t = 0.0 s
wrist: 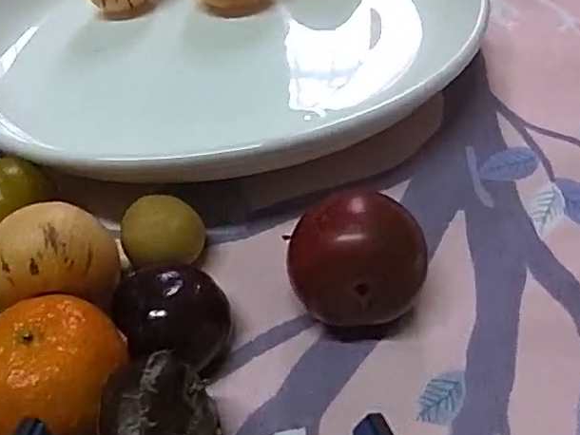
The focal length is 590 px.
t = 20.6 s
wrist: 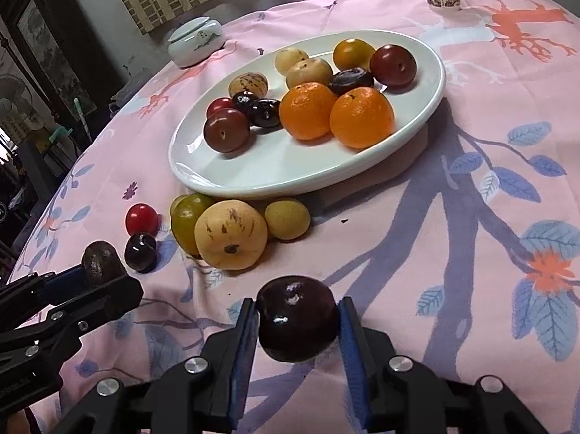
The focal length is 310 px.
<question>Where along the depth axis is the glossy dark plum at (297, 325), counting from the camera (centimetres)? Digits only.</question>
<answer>10.5</answer>
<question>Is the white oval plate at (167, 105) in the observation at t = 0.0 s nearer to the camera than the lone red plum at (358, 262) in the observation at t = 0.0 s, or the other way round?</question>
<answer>lone red plum</answer>
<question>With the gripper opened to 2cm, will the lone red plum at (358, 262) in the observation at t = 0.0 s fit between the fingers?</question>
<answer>no</answer>
